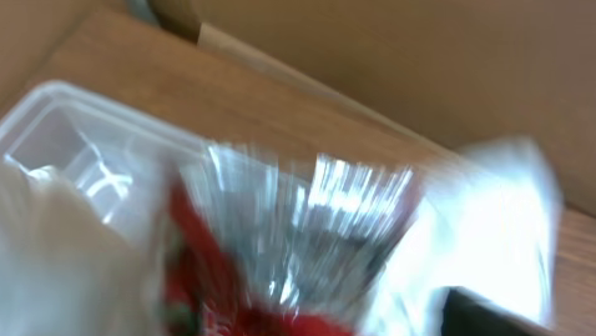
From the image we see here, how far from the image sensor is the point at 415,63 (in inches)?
11.70

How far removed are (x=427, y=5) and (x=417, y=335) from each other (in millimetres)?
234

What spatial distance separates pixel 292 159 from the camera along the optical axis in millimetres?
375

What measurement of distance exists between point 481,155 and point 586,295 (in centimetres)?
13.4

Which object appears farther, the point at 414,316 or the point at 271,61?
the point at 271,61

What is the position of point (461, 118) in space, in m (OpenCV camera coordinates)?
(0.123, -0.038, 0.315)

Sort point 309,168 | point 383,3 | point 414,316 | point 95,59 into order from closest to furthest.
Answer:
point 383,3
point 414,316
point 309,168
point 95,59

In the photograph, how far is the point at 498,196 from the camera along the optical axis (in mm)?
370

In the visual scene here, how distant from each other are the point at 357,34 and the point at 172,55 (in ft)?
0.69

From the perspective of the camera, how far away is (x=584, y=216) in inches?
13.96

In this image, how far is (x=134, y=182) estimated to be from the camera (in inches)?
14.52

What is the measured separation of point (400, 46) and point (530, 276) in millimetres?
212

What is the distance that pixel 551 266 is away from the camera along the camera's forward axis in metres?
0.35

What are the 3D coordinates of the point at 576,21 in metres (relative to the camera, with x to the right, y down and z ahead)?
(0.141, -0.074, 0.216)

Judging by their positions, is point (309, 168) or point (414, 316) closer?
point (414, 316)

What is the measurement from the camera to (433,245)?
1.141ft

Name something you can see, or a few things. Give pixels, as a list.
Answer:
- red shiny wrapper (272, 282)

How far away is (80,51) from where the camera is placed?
0.41m
